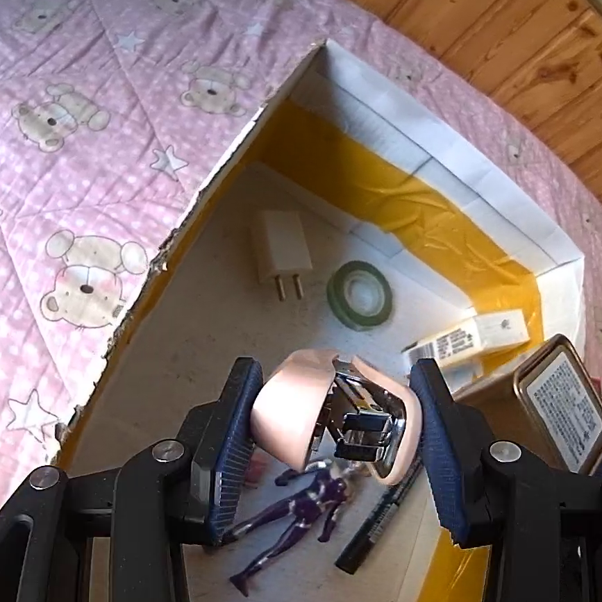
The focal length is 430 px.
(1) I'm about to grab the white plug adapter. How wide is it?
Solution: 3 cm.
(2) From the green tape roll near (361, 296), how far is the white plug adapter near (282, 253)?
Solution: 7 cm.
(3) Compute the real length of the white plug adapter.
Solution: 5 cm.
(4) Quick one: depth of the black marker pen?
Solution: 22 cm.
